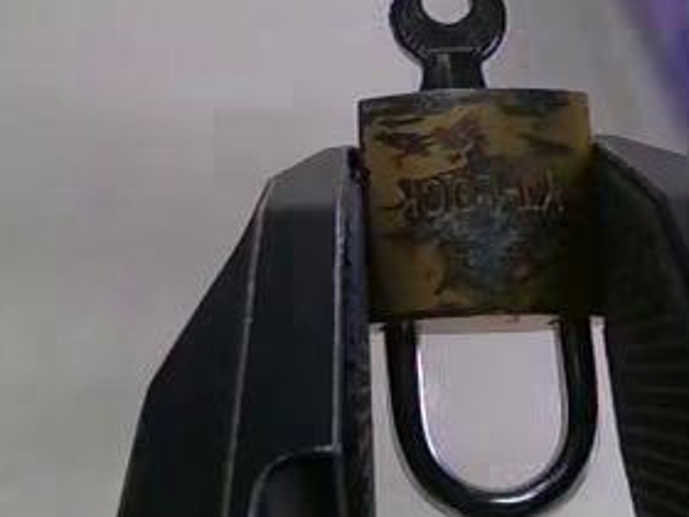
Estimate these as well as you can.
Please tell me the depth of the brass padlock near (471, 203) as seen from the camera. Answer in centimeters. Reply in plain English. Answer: The brass padlock near (471, 203) is at a depth of 9.3 centimeters.
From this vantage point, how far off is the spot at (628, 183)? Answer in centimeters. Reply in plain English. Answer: The distance from the camera to the spot at (628, 183) is 8.4 centimeters.
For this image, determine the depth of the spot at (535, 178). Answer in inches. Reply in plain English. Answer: From the viewpoint of this photo, the spot at (535, 178) is 3.7 inches away.
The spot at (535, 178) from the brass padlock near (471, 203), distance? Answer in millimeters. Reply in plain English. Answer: The distance separating the spot at (535, 178) and the brass padlock near (471, 203) is roughly 7 millimeters.
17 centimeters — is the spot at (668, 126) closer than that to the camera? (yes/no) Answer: no
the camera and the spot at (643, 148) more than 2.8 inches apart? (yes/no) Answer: yes
